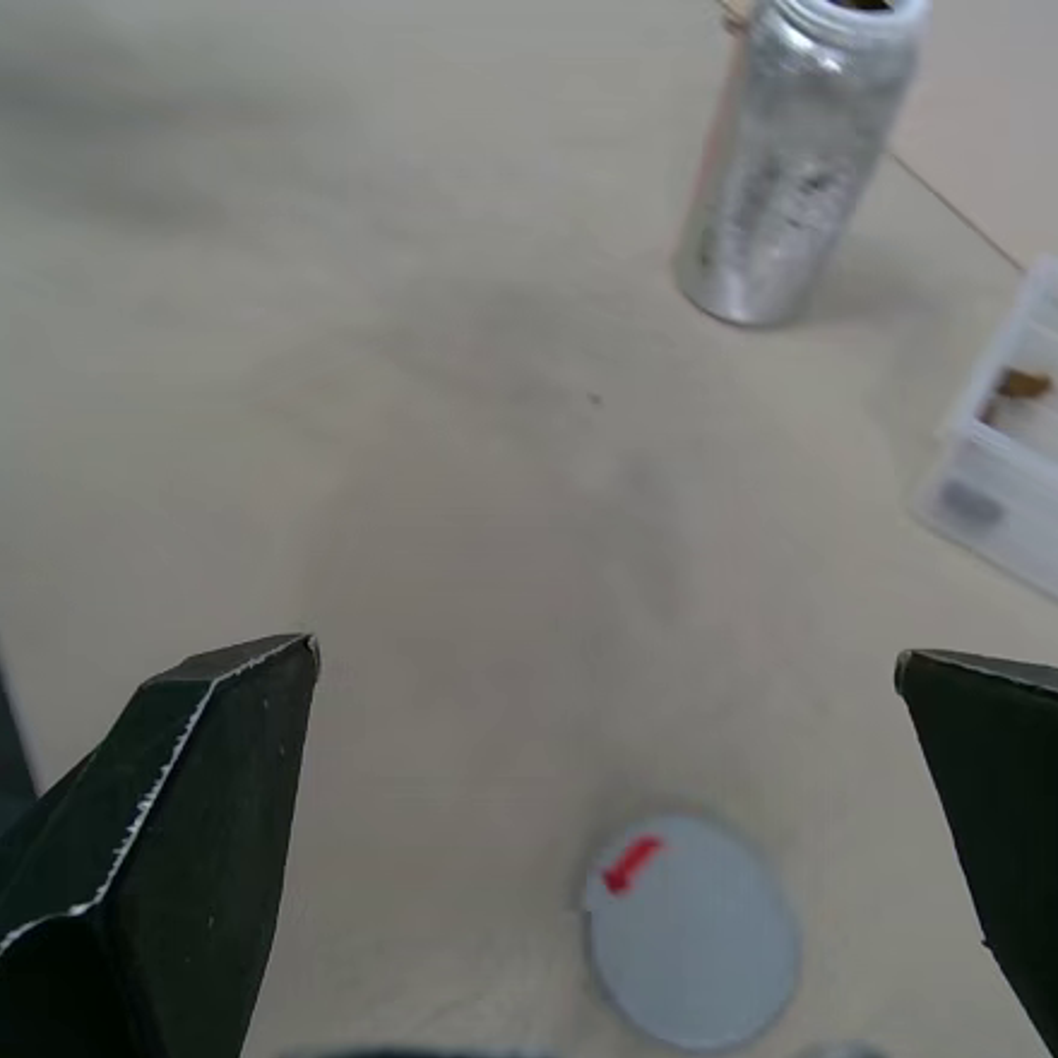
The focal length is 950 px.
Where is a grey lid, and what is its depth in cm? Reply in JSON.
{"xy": [688, 919], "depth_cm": 23.2}
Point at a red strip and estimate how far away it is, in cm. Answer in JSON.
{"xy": [640, 847], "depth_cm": 24.1}
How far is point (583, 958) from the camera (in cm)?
22.6
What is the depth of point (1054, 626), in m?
0.296
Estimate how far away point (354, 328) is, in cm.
32.7
